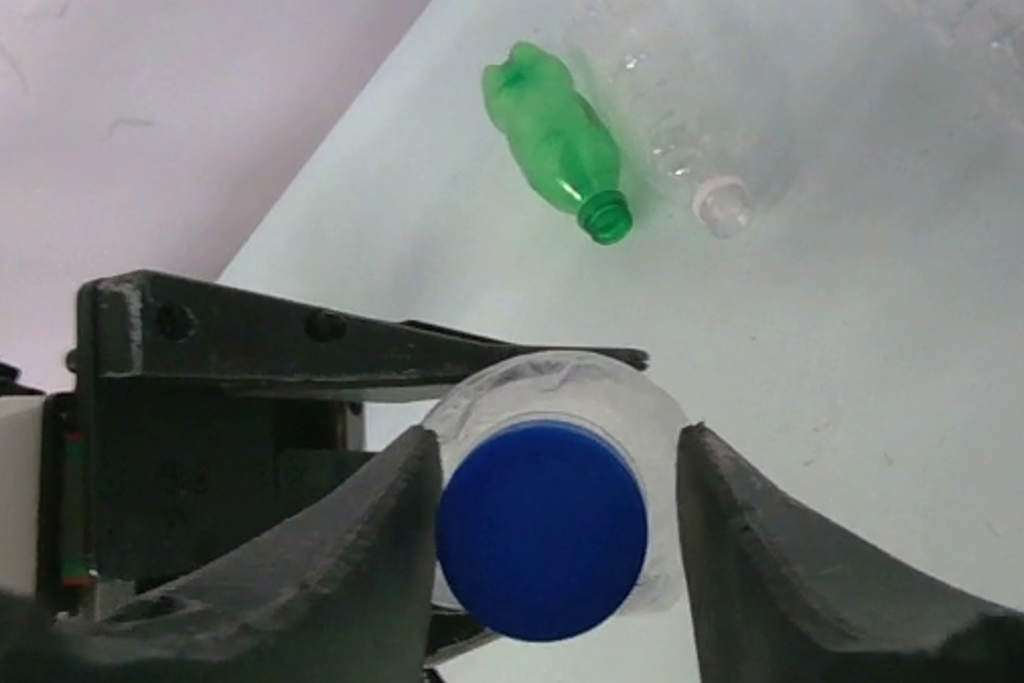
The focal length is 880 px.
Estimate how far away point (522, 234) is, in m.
0.590
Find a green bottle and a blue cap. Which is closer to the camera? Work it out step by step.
Green bottle: at (562, 142), depth ≈ 53.6 cm
Blue cap: at (544, 513), depth ≈ 11.5 cm
Depths: 11.5 < 53.6
Closer to the camera: blue cap
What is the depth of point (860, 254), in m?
0.457
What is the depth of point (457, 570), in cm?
11.6
